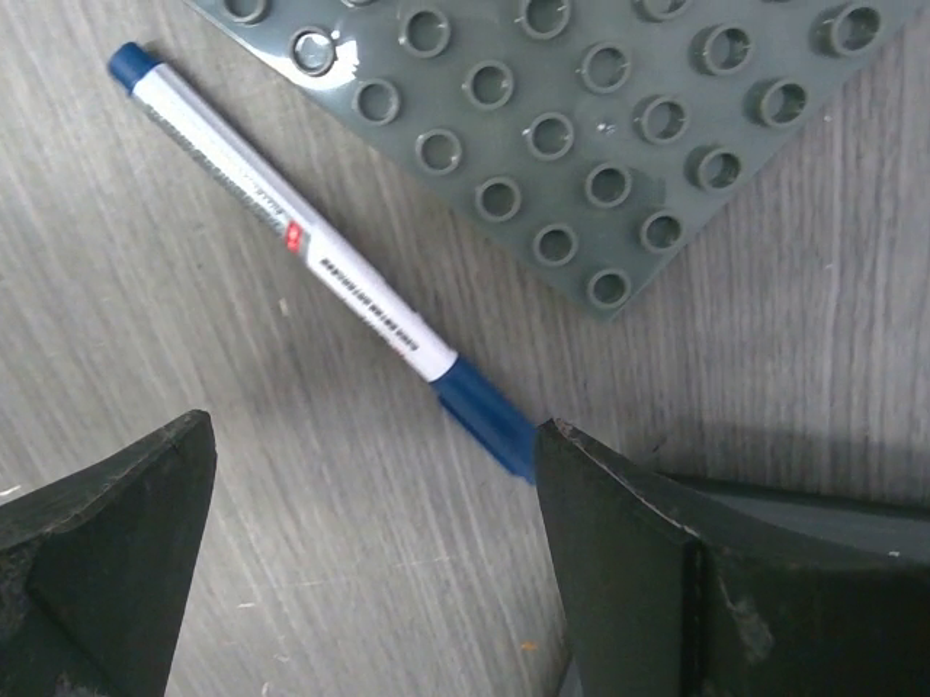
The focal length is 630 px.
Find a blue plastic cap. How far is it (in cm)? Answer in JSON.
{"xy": [480, 407], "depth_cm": 15.9}
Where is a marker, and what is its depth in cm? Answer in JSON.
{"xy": [176, 108], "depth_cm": 13.1}
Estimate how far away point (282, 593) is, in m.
0.199
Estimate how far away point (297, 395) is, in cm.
16.9
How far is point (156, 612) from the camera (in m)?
0.113
